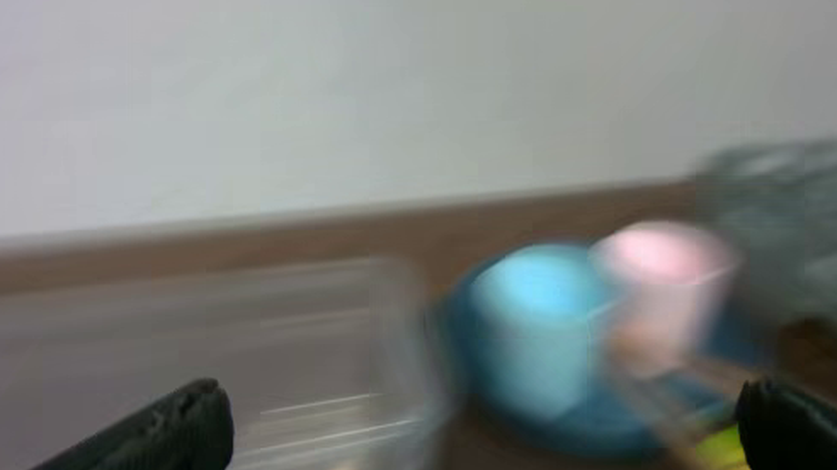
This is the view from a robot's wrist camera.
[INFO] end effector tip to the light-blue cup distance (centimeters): 27
